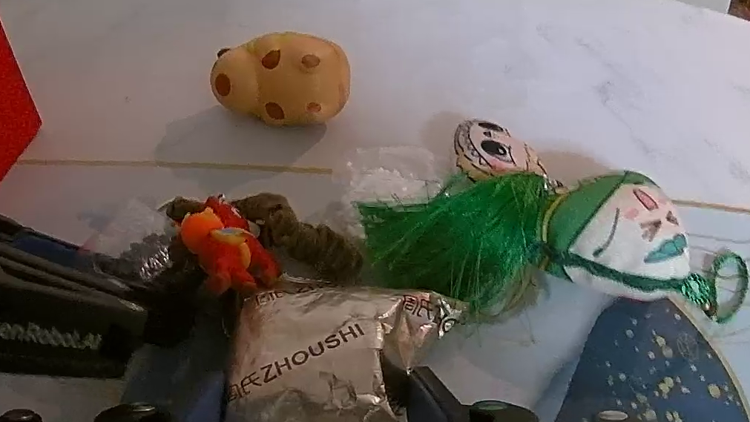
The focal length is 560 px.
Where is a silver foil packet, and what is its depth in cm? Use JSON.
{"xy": [319, 360], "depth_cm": 13.6}
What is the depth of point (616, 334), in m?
0.193
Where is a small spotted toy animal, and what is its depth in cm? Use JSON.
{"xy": [282, 78], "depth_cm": 26.2}
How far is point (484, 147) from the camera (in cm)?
21.7
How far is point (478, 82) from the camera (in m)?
0.312
